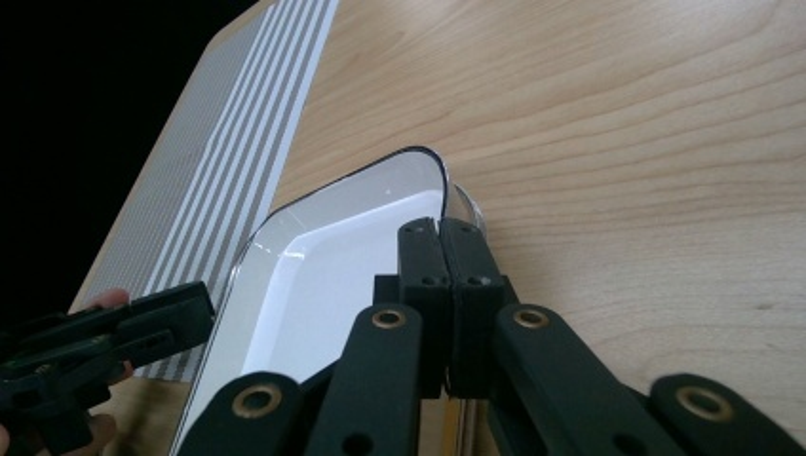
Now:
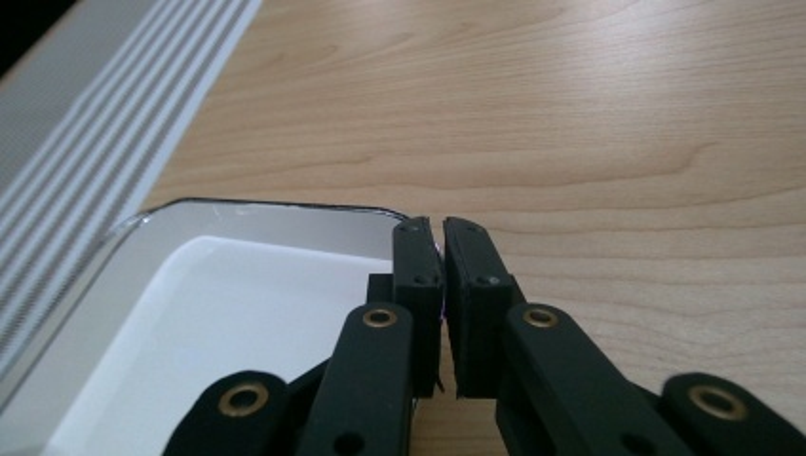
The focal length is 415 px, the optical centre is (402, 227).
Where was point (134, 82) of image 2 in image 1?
[246, 114]
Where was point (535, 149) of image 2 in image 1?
[601, 58]
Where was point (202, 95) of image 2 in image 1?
[300, 106]
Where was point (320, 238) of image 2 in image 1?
[417, 182]
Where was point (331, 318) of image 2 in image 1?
hidden
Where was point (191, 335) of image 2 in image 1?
[328, 282]
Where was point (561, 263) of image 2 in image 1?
[644, 148]
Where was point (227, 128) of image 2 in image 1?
[325, 125]
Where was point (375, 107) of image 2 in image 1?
[446, 69]
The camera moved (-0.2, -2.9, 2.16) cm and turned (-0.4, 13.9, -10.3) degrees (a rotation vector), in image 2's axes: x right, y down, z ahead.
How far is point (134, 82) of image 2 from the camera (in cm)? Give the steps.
Same point in image 1: (246, 114)
Lens distortion: small
Without the rotation = (246, 114) rotated by (0.4, -13.9, 10.3) degrees = (145, 57)
Parallax in y = 57 - 82 = -25 px
Pixels from centre = 57 - 227 = -170 px
Depth = (focal length * move down - pixels from centre * move ahead) / parallax = (415 * (-2.9) - (-170) * 2.16) / (-25) = (-1203.5 - (-367.2)) / (-25) = -836.3 / (-25) = 33.5 cm
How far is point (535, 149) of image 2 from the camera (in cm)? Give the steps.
Same point in image 1: (601, 58)
Lens distortion: small
Without the rotation = (601, 58) rotated by (0.4, -13.9, 10.3) degrees = (513, 96)
Parallax in y = 96 - 149 = -53 px
Pixels from centre = 96 - 227 = -131 px
Depth = (focal length * move down - pixels from centre * move ahead) / parallax = (415 * (-2.9) - (-131) * 2.16) / (-53) = (-1203.5 - (-282.96)) / (-53) = -920.54 / (-53) = 17.4 cm
